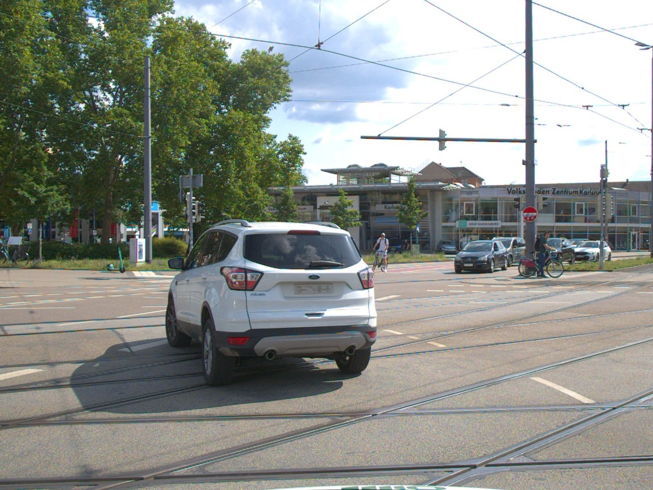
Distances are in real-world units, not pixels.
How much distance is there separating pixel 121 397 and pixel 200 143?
157 feet

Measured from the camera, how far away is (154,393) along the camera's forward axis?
262 inches

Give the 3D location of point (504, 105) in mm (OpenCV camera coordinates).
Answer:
(6374, -4770, 23272)

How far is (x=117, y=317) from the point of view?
526 inches

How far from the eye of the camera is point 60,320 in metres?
12.8

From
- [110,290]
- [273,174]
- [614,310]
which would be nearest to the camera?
[614,310]

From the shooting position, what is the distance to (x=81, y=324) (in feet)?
39.8

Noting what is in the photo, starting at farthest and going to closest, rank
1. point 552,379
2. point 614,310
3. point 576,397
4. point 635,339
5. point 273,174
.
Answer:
point 273,174
point 614,310
point 635,339
point 552,379
point 576,397

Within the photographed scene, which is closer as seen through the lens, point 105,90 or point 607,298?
point 607,298

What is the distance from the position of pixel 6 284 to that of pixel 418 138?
17516 mm

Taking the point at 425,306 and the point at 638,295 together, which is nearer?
the point at 425,306

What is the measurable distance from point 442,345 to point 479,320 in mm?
2983

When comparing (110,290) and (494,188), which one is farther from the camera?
(494,188)

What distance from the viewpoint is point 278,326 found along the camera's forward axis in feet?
20.2

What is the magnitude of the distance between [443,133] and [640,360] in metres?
22.2

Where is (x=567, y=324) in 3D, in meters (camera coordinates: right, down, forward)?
(4.27, 1.34, 11.50)

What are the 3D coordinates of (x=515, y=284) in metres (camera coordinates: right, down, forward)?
(6.19, 1.23, 21.34)

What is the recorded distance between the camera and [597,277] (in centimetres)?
2515

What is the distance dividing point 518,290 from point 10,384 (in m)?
14.8

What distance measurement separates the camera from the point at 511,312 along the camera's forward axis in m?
13.5

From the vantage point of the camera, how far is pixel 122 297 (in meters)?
17.8

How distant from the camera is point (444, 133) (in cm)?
2928

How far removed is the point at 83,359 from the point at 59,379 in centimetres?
127
